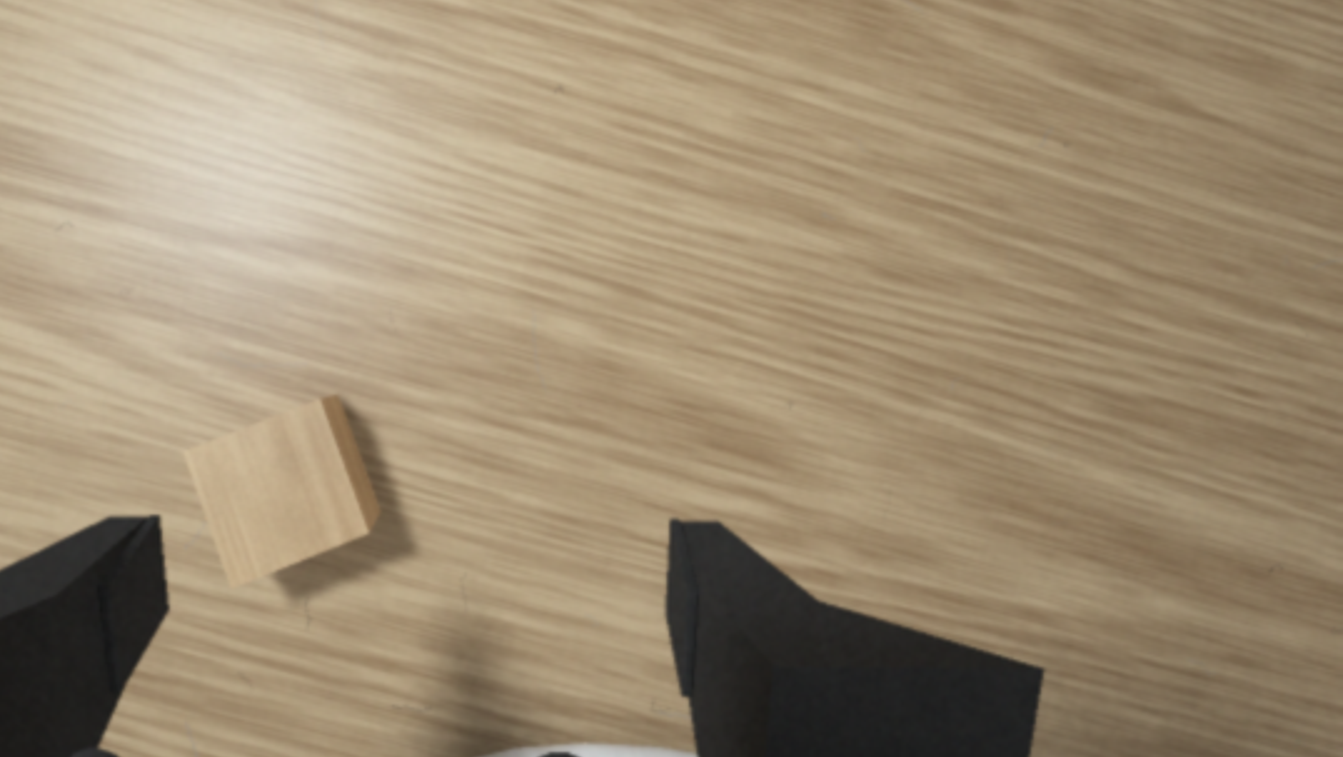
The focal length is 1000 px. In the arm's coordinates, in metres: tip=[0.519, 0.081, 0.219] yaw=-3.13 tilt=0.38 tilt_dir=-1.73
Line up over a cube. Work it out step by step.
Cube: pixel (283, 490)
Spot straight below the gripper: (441, 462)
Error right in the picture ≈ -0.033 m
Error up in the picture ≈ -0.003 m
Picture right, in the arm's axes = (cos(yaw), sin(yaw)) = (cos(-3.13), sin(-3.13)) = (-1.000, -0.012)
Picture up, in the arm's axes = (-sin(yaw), cos(yaw)) = (0.012, -1.000)
Move = error right × picture right + error up × picture up = -0.033 × (-1.000, -0.012) + (-0.003) × (0.012, -1.000) = (0.033, 0.003) m
Goal = tip + move = (0.519, 0.081) + (0.033, 0.003) = (0.552, 0.084) m
Distance to move = √(0.033² + 0.003²) = 0.033 m
Lined up to begin with (within 0.02 m)? 0.033 ≥ 0.02, so no
